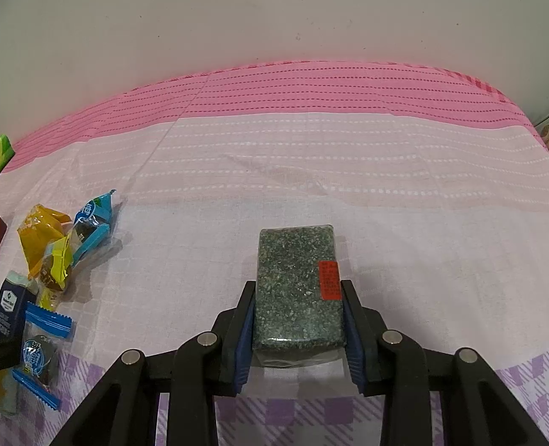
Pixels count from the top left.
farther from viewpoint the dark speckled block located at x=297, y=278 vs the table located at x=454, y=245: the table
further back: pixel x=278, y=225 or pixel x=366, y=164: pixel x=366, y=164
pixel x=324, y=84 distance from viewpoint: 28.2 centimeters
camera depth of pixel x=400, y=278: 12.7 centimeters
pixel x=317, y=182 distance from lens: 17.5 centimeters
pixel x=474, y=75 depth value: 29.7 centimeters
